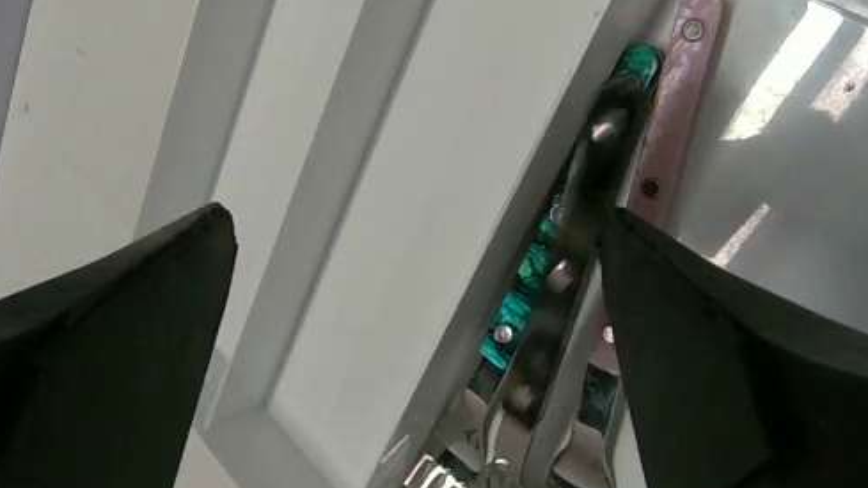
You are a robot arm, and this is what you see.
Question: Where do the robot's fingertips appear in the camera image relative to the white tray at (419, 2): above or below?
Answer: below

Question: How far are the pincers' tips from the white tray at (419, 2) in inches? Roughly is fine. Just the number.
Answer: 5

